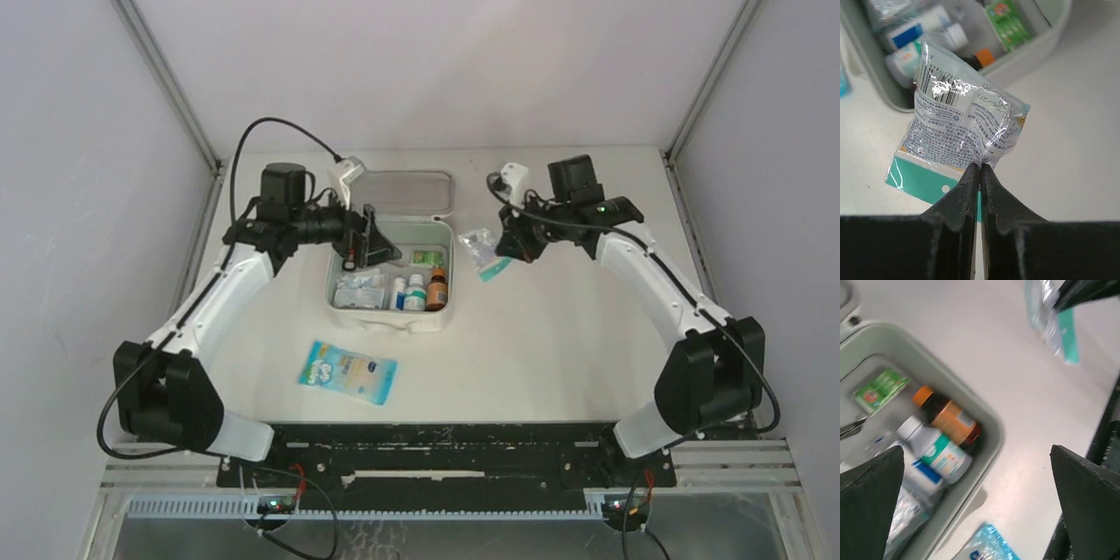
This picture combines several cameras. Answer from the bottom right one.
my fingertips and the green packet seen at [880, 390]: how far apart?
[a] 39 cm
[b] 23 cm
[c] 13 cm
[b] 23 cm
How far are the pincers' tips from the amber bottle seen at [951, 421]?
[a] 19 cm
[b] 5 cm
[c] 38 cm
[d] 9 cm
[a] 19 cm
